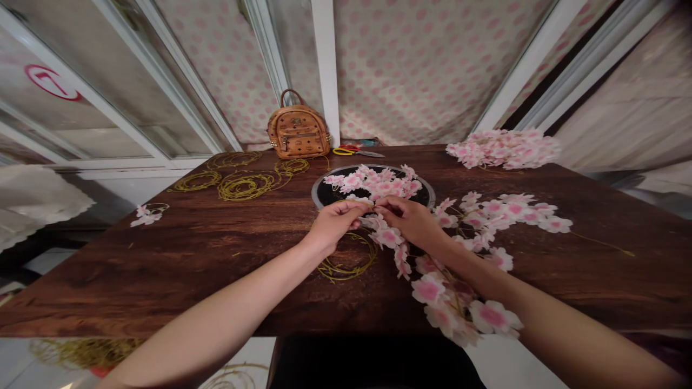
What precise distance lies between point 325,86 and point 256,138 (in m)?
0.424

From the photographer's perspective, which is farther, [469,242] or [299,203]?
[299,203]

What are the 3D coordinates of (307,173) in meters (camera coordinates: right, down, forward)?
(-0.097, -0.078, 0.530)

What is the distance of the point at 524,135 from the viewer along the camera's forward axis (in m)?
0.468

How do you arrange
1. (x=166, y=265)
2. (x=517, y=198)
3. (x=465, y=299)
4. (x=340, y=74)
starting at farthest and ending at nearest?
1. (x=340, y=74)
2. (x=517, y=198)
3. (x=166, y=265)
4. (x=465, y=299)

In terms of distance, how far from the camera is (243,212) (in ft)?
1.314

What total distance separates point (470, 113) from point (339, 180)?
717mm

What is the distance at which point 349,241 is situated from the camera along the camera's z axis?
31.7 centimetres

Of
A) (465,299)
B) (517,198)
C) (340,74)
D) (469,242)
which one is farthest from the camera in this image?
(340,74)

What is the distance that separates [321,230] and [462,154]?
52.9cm

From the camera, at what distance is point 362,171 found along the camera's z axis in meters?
0.474

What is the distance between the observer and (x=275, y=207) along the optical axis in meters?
0.408

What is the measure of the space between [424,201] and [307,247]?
314 millimetres

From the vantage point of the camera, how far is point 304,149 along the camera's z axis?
0.576 m

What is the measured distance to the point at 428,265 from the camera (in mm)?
253

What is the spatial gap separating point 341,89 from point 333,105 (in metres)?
0.136

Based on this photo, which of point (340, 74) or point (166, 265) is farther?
point (340, 74)

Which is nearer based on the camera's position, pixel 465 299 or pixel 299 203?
pixel 465 299

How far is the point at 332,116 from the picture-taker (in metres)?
0.598

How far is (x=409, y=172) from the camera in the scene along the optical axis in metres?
0.460

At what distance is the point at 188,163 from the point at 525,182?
130.9 cm

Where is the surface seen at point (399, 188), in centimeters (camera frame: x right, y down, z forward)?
(13.4, -1.2, 37.0)

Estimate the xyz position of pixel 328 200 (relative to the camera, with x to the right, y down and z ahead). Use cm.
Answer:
(-2.5, 2.8, 42.5)
